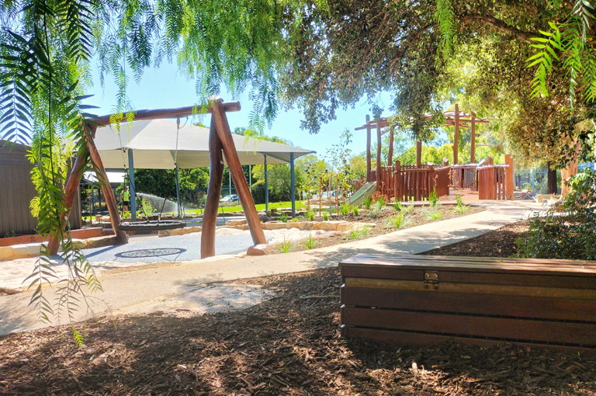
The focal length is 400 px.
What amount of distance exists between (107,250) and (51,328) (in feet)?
20.6

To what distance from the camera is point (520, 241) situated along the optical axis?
461 cm

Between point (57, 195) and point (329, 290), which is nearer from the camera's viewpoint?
point (57, 195)

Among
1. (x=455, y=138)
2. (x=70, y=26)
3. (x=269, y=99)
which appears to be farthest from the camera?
(x=455, y=138)

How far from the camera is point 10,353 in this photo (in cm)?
242

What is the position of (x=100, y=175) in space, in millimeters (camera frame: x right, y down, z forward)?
(-687, -80, 1402)

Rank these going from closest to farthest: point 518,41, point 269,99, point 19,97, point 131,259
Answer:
point 19,97 → point 269,99 → point 518,41 → point 131,259

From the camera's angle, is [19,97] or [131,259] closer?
[19,97]

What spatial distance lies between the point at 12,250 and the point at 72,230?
238cm

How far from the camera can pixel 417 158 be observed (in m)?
16.6

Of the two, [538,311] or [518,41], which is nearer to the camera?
[538,311]

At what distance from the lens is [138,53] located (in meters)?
2.24

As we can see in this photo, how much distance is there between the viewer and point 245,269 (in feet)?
15.9

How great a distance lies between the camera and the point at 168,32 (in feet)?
7.32

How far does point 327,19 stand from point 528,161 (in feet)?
33.8

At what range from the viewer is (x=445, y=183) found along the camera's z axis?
554 inches

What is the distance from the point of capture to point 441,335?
232cm

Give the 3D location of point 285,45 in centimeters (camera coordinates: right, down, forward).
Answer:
(-8, -105, 277)

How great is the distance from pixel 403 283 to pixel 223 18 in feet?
5.98

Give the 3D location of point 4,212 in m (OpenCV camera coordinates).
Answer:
(-6.52, 0.32, 8.95)

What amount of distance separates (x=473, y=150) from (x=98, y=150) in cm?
1575

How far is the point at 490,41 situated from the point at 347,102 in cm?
336

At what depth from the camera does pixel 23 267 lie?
6.43 meters
